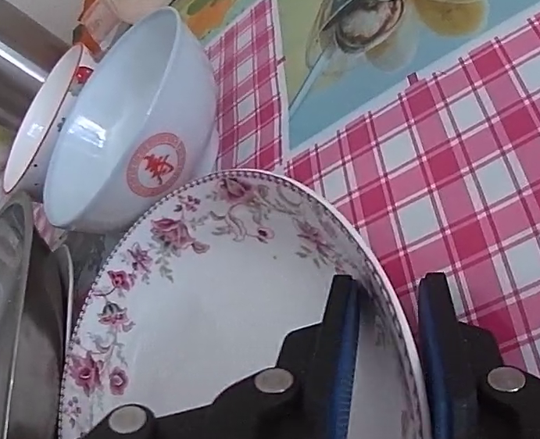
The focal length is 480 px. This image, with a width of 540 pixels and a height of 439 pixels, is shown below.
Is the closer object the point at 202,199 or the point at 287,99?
the point at 202,199

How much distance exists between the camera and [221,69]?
26.4 centimetres

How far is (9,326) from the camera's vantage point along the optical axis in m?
0.300

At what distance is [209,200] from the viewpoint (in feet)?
0.574

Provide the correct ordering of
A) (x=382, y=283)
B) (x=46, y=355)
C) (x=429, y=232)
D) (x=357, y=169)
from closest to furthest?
(x=382, y=283), (x=429, y=232), (x=357, y=169), (x=46, y=355)

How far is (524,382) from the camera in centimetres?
7.2

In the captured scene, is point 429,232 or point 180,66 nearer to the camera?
point 429,232

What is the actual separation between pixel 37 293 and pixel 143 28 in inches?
5.55

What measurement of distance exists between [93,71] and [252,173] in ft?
0.612

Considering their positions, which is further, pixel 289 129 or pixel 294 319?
pixel 289 129

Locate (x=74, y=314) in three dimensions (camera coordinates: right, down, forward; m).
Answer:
(-0.099, 0.048, 0.224)

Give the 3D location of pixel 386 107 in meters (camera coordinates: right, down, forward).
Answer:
(0.041, -0.040, 0.162)

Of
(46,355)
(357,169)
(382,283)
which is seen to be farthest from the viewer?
(46,355)

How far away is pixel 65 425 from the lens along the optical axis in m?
0.191

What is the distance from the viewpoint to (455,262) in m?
0.124

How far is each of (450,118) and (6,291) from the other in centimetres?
32.6

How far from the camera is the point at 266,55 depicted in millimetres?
235

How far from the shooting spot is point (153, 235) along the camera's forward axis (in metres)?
0.196

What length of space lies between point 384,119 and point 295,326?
0.077 m

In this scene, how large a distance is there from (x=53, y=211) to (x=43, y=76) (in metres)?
0.343

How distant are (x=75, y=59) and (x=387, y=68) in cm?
24.4

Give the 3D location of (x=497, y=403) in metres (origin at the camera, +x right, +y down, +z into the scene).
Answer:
(0.036, 0.032, 0.069)

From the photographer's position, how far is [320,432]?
74 millimetres
